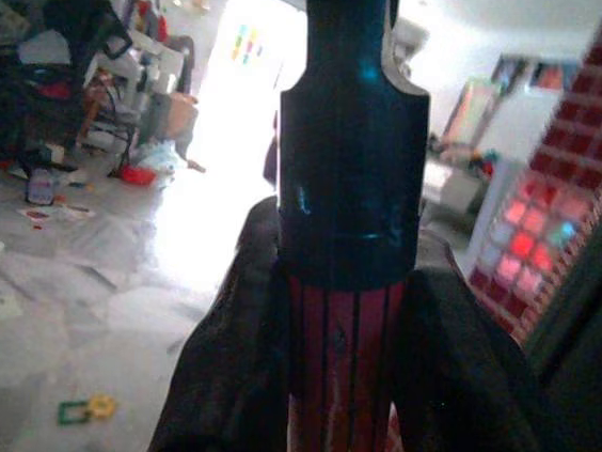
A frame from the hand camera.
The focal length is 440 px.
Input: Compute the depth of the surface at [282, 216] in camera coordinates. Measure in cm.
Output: 6.9 centimetres
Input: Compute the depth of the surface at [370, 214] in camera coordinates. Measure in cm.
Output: 6.3 centimetres
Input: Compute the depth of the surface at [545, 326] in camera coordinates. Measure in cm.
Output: 76.8 centimetres
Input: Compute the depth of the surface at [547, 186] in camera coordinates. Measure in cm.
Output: 80.9 centimetres
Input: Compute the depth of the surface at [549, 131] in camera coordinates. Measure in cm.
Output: 83.8 centimetres
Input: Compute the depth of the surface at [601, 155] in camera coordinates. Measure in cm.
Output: 74.9 centimetres
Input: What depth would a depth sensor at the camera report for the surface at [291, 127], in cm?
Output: 6.5 centimetres
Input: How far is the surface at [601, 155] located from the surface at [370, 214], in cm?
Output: 86.3 centimetres
